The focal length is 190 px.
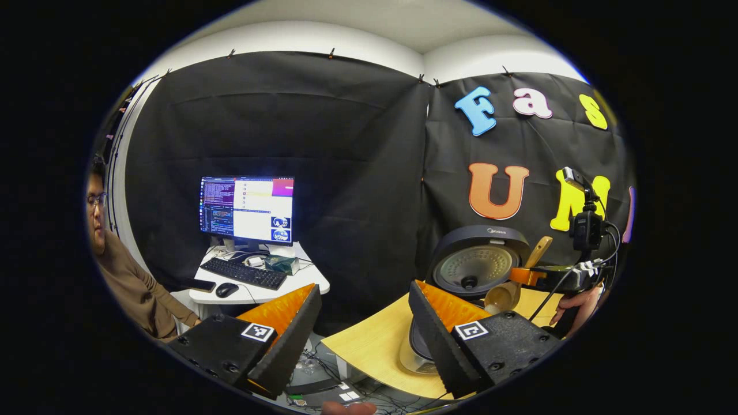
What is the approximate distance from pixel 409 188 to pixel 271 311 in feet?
3.343

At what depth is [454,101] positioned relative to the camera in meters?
0.878

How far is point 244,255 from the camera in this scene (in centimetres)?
59.6

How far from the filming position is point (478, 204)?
79.1cm

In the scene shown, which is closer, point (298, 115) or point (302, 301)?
point (302, 301)

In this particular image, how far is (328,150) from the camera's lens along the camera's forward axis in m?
0.824

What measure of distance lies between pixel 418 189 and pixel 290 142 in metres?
0.768

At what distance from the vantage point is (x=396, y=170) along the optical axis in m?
0.992

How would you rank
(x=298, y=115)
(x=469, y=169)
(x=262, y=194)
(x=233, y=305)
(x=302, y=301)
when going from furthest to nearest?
(x=469, y=169) > (x=298, y=115) > (x=262, y=194) > (x=233, y=305) > (x=302, y=301)

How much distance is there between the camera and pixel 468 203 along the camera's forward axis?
2.745ft

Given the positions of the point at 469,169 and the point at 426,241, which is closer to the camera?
the point at 469,169

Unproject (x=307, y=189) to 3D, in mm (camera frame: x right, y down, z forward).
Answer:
(-288, -105, 836)

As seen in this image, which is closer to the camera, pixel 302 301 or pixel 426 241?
pixel 302 301

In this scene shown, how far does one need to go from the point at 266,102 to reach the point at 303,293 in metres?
0.885

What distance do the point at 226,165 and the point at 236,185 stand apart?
221 millimetres

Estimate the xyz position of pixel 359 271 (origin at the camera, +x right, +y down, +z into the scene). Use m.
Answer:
(-0.045, 0.411, 1.000)

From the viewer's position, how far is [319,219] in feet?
3.030

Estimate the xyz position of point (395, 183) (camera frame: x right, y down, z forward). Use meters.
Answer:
(0.160, -0.163, 1.001)

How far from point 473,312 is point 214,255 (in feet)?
2.746

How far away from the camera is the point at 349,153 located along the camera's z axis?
2.870ft

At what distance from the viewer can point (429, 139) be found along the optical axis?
1.028m

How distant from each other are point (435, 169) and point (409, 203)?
10.89 inches

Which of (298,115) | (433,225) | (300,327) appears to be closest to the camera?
(300,327)
